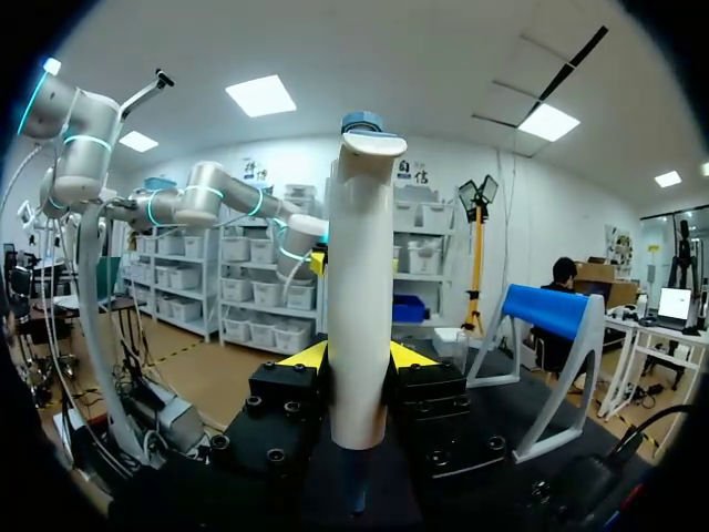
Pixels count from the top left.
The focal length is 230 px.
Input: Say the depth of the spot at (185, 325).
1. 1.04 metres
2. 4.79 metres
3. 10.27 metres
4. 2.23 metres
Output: 4
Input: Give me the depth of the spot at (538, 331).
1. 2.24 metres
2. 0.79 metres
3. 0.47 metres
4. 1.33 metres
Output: 4
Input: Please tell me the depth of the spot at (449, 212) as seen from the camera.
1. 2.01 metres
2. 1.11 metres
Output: 1
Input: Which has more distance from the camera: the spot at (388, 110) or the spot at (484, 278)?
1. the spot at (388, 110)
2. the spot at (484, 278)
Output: 2
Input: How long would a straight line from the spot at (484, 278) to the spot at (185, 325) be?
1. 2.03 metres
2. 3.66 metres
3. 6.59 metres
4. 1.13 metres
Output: 2
